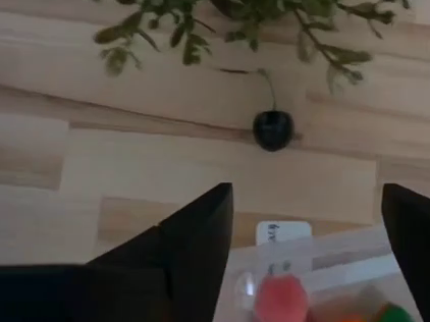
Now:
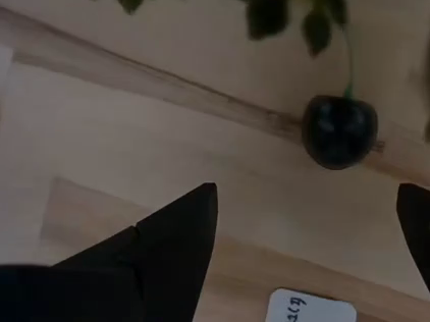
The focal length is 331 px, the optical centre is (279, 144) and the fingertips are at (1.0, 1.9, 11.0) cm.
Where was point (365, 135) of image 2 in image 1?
[287, 127]
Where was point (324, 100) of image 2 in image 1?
[262, 114]
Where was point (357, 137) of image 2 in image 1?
[283, 129]
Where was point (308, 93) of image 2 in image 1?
[252, 113]
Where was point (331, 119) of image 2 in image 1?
[268, 123]
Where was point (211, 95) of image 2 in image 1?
[196, 126]
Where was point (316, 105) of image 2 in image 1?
[258, 118]
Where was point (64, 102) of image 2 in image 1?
[105, 147]
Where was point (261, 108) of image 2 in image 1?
[227, 128]
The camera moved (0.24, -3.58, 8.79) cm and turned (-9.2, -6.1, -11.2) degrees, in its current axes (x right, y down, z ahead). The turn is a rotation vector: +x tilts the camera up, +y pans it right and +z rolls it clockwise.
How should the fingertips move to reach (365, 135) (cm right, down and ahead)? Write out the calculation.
Same point in image 1: (287, 127)
Lens distortion: small
With the camera's turn undone = (287, 127) rotated by (9.2, 6.1, 11.2) degrees = (331, 78)
Shift in y = 78 - 135 = -57 px
Pixels from centre = 78 - 144 = -66 px
Depth = (focal length * move down - pixels from centre * move ahead) / shift = (331 * (-3.58) - (-66) * 8.79) / (-57) = (-1184.98 - (-580.14)) / (-57) = -604.84 / (-57) = 10.6 cm
Right of the camera = (x - centre x) * depth / focal length = (365 - 279) * 10.6 / 331 = 2.8 cm
Down from the camera = (y - centre y) * depth / focal length = (135 - 144) * 10.6 / 331 = -0.3 cm
From the fingertips = (right, down, depth) - fingertips = (2.8, -0.3, 10.6) - (1.0, 1.9, 11.0) = (1.8, -2.2, -0.4) cm
Between the fingers? no
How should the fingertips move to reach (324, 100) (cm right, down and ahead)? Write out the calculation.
Same point in image 1: (262, 114)
Lens distortion: small
With the camera's turn undone = (262, 114) rotated by (9.2, 6.1, 11.2) degrees = (309, 60)
Shift in y = 60 - 100 = -40 px
Pixels from centre = 60 - 144 = -84 px
Depth = (focal length * move down - pixels from centre * move ahead) / shift = (331 * (-3.58) - (-84) * 8.79) / (-40) = (-1184.98 - (-738.36)) / (-40) = -446.62 / (-40) = 11.2 cm
Right of the camera = (x - centre x) * depth / focal length = (324 - 279) * 11.2 / 331 = 1.5 cm
Down from the camera = (y - centre y) * depth / focal length = (100 - 144) * 11.2 / 331 = -1.5 cm
From the fingertips = (right, down, depth) - fingertips = (1.5, -1.5, 11.2) - (1.0, 1.9, 11.0) = (0.5, -3.4, 0.2) cm
Between the fingers? no
